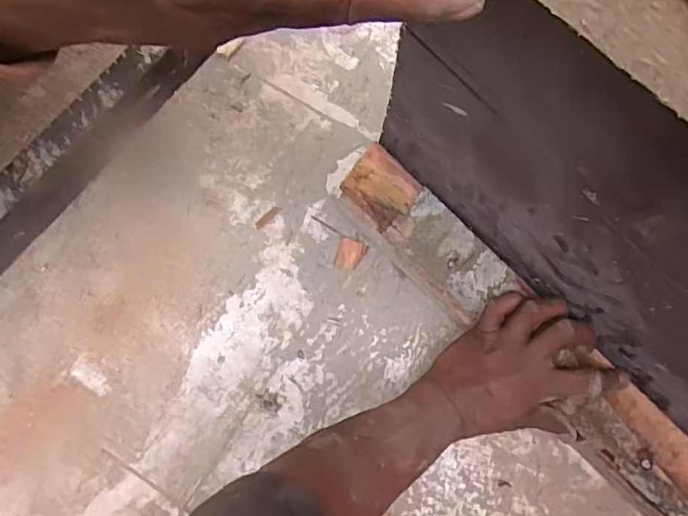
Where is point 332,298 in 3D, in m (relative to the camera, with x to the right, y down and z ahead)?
(-0.011, 0.040, 0.524)

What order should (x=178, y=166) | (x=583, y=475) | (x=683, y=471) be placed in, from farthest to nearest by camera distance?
(x=178, y=166) → (x=583, y=475) → (x=683, y=471)

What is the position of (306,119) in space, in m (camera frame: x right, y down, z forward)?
(-0.040, -0.149, 0.562)

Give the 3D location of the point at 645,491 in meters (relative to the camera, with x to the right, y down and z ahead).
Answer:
(0.248, 0.192, 0.428)

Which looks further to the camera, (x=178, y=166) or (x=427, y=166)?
(x=178, y=166)

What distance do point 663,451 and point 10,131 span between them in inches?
27.97

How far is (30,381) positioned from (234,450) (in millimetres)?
214

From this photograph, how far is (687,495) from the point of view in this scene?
412mm

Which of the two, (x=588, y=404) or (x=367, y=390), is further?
(x=367, y=390)

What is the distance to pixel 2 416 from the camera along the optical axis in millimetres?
508

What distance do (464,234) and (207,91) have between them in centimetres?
31.6

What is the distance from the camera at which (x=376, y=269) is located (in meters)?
0.525

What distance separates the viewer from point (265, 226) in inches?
21.27

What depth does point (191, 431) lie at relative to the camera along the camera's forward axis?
1.638 feet

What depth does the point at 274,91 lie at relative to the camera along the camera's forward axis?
57.0 cm

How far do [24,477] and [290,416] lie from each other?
25.4 cm

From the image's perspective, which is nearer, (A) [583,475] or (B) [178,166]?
(A) [583,475]

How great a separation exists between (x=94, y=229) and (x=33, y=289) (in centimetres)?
8.4

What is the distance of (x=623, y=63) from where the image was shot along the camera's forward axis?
15.7cm

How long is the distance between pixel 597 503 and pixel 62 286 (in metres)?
0.556

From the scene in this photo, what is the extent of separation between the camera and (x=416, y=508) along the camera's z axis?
481mm

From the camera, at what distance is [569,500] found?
48.1 centimetres

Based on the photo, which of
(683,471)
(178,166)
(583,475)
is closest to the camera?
(683,471)
